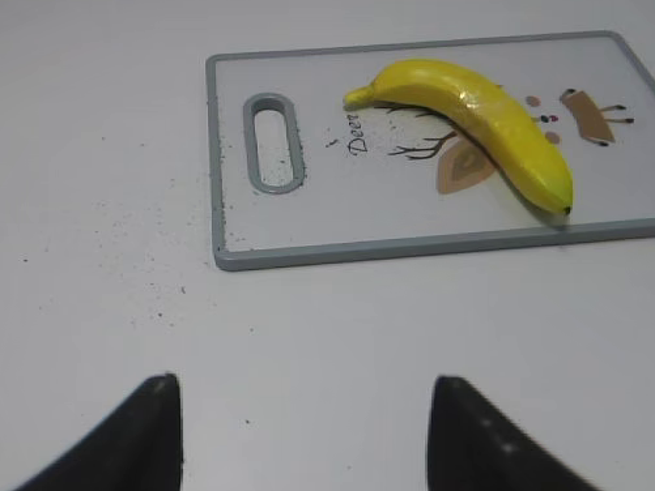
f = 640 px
Splitting the image down the middle, would the right piece hold less or more of the yellow plastic banana than the left piece?
(A) less (B) more

(B)

If you stood in front of the camera, facing it, which way, right or left, would you turn your head to look straight at the yellow plastic banana?
(A) right (B) left

(B)

